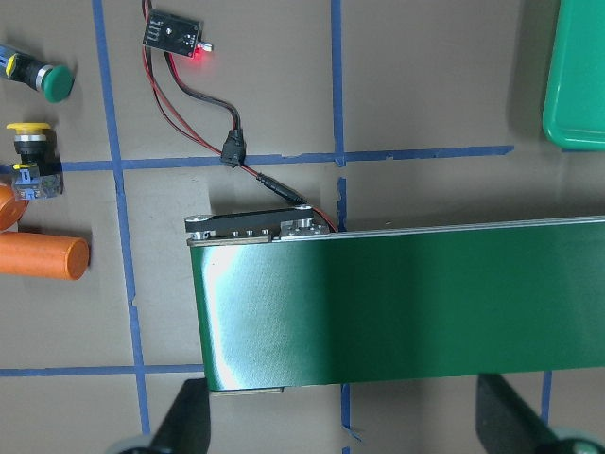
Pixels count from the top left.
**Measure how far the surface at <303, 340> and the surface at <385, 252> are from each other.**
about 11.9 centimetres

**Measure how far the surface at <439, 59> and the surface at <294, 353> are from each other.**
about 33.6 centimetres

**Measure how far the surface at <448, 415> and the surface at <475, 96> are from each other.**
about 37.5 centimetres

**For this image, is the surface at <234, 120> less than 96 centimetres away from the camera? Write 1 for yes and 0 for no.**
1

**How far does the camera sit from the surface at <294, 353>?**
about 43.8 centimetres

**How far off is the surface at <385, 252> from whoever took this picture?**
about 42.0 centimetres

